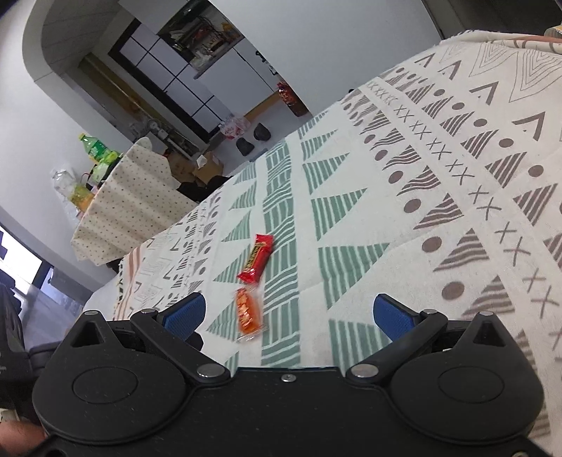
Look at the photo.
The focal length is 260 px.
The dotted-cloth table at (129, 196) and the red bar at (256, 258) sit about 73.3 cm from each other.
The dotted-cloth table at (129, 196) lies at roughly 81.1 cm from the camera.
The scene depth at the red bar at (256, 258) is 32.8 cm.
